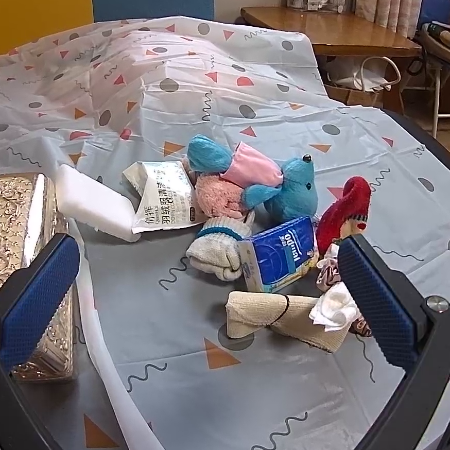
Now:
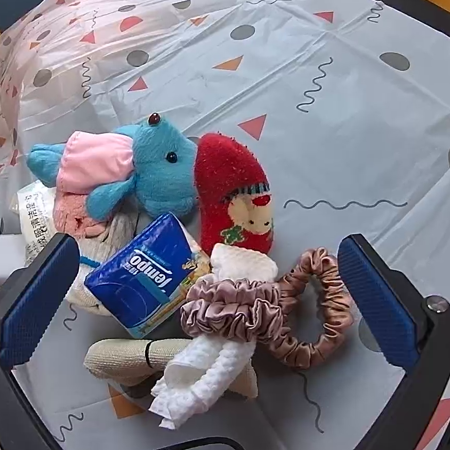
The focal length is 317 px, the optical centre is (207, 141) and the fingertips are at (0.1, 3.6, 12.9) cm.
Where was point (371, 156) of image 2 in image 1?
[406, 231]
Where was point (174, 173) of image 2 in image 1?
[308, 195]
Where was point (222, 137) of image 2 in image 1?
[366, 181]
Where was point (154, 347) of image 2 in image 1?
[292, 298]
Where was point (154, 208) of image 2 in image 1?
[290, 213]
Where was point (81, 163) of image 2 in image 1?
[250, 164]
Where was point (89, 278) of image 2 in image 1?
[255, 239]
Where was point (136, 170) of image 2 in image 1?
[285, 184]
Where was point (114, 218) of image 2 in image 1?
[252, 211]
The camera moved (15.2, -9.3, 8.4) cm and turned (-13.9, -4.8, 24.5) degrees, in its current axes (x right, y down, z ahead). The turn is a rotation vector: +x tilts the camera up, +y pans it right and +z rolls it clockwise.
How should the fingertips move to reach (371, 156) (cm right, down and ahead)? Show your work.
Match in image 1: (406, 231)
Lens distortion: noticeable, but triangulation still works here
Without the rotation = (406, 231) rotated by (13.9, 4.8, -24.5) degrees = (448, 57)
Shift in y = 57 − 156 = -99 px
Pixels from centre = 57 − 141 = -84 px
Depth = (focal length × move down − pixels from centre × move ahead) / shift = (317 × (-9.3) − (-84) × 8.4) / (-99) = (-2948.1 − (-705.6)) / (-99) = -2242.5 / (-99) = 22.7 cm
Right of the camera ≈ 13.1 cm
Down from the camera ≈ 1.2 cm
Offset = (right, down, depth) − fingertips = (13.1, 1.2, 22.7) − (0.1, 3.6, 12.9) = (13.0, -2.4, 9.8) cm
Between the fingers? no
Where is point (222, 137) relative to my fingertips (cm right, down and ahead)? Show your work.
Match in image 1: (366, 181)
Lens distortion: too large to triangulate
Depth by eye ≈ 16.7 cm
Right of the camera = (x − centre x) × depth / focal length = (222 − 207) × 16.7 / 317 = 0.8 cm
Down from the camera = (y − centre y) × depth / focal length = (137 − 141) × 16.7 / 317 = -0.2 cm
Offset = (right, down, depth) − fingertips = (0.8, -0.2, 16.7) − (0.1, 3.6, 12.9) = (0.7, -3.8, 3.8) cm
Between the fingers? no
